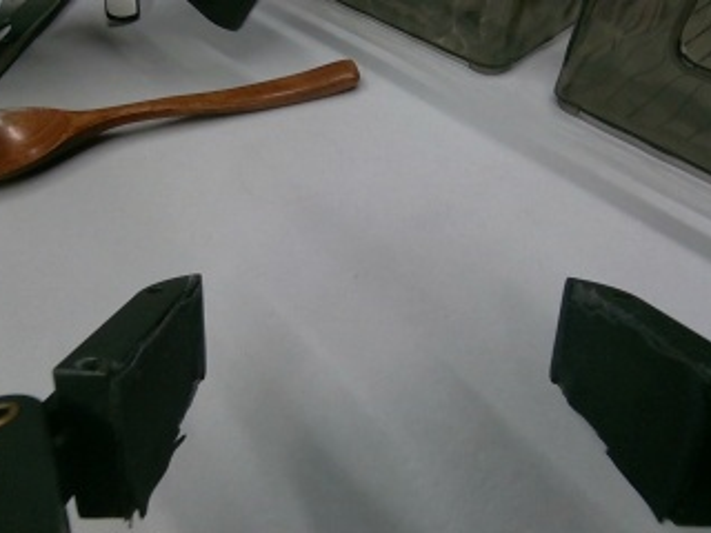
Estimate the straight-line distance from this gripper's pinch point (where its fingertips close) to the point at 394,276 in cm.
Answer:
3.4

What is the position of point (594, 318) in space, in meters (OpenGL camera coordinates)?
(0.038, -0.008, -0.079)

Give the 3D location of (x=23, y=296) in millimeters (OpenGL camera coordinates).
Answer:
(-107, -10, -149)

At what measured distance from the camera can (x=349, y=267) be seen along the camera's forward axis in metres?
0.149

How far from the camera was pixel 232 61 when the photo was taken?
0.226 metres

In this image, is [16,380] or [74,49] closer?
[16,380]

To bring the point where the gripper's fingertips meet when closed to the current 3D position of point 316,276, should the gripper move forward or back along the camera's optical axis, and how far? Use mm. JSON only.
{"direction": "forward", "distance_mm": 35}

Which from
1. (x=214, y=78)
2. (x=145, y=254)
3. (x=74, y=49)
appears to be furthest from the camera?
(x=74, y=49)

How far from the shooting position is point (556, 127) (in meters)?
0.182

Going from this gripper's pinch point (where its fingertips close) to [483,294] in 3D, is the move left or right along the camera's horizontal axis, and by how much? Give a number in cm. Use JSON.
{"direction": "right", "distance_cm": 3.3}

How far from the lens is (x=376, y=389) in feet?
0.409

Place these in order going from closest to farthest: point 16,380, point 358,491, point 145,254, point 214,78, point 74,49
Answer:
point 358,491
point 16,380
point 145,254
point 214,78
point 74,49

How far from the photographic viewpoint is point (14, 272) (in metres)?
0.155

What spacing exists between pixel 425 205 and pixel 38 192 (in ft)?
0.479

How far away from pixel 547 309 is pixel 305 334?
67 millimetres

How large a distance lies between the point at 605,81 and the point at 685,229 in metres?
0.058

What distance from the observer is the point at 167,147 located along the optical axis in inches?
7.47

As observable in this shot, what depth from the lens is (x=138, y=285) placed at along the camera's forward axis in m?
0.149

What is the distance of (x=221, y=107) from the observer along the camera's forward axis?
0.634 ft

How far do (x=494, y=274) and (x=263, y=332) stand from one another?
0.069 m

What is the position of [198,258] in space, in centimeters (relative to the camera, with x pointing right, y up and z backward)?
(-5.1, 0.3, -15.4)

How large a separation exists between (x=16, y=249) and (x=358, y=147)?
0.127m

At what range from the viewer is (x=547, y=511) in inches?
4.16

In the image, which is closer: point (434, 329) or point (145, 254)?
point (434, 329)

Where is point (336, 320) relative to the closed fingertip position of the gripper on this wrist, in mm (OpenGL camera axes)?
(-8, -9, -25)

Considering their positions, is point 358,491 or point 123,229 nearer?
point 358,491

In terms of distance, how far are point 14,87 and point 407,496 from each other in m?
0.253
